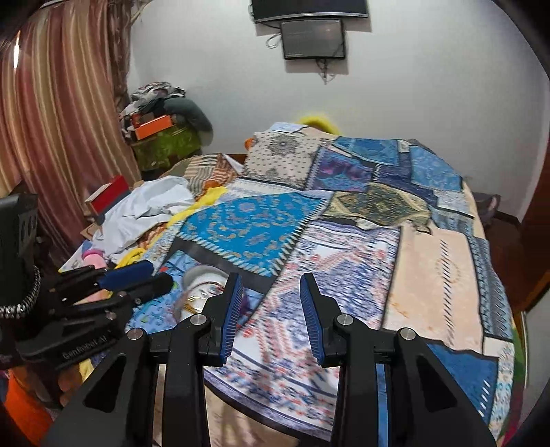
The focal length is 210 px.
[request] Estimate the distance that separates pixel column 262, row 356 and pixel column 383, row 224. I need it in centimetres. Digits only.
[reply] 30.4
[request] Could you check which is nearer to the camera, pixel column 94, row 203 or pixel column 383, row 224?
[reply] pixel column 383, row 224
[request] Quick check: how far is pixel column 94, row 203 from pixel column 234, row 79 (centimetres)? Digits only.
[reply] 126.1
